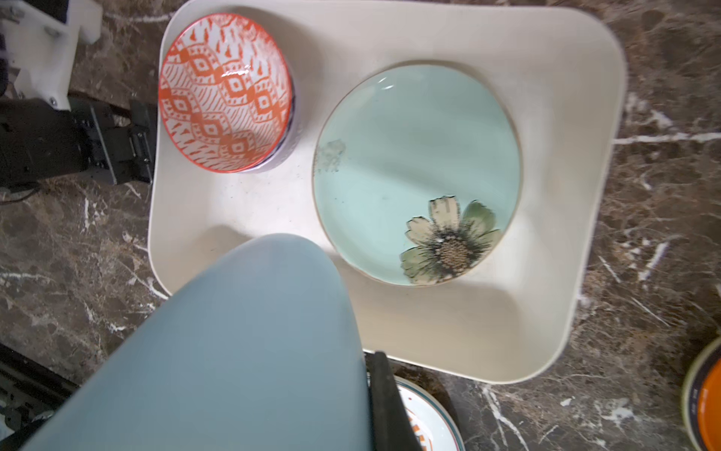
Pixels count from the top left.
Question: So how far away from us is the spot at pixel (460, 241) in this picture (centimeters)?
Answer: Approx. 24.9 centimeters.

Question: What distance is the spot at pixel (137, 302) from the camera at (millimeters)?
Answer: Approx. 342 millimeters.

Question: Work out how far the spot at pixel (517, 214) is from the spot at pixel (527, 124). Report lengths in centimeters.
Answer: Approx. 7.8 centimeters.

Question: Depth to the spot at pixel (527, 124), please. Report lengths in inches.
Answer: Approx. 9.1 inches.

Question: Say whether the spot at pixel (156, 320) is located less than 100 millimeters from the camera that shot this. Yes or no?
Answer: Yes.

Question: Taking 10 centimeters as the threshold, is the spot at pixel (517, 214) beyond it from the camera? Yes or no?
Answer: Yes.

